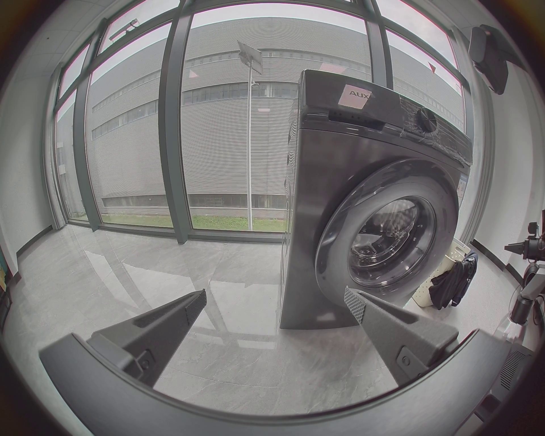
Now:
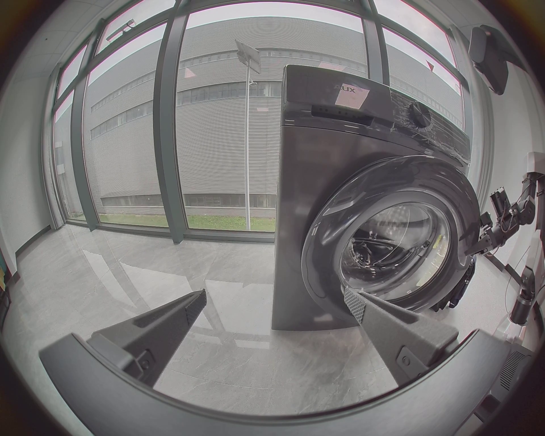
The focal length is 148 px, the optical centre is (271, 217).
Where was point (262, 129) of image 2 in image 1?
[264, 128]
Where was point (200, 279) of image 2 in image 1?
[206, 279]
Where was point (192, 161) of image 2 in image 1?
[193, 161]
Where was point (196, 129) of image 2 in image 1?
[201, 130]
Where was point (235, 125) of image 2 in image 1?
[236, 125]
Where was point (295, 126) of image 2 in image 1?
[311, 129]
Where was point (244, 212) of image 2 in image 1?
[246, 213]
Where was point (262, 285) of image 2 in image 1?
[268, 285]
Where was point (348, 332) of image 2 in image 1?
[355, 330]
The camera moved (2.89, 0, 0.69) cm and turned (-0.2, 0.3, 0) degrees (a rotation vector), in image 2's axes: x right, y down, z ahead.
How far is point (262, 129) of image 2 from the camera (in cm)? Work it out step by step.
Same point in image 1: (264, 128)
Lens distortion: too large to triangulate
Estimated depth ≈ 86.7 cm
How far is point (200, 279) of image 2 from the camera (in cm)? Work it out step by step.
Same point in image 1: (206, 279)
Lens distortion: too large to triangulate
Estimated depth ≈ 77.3 cm
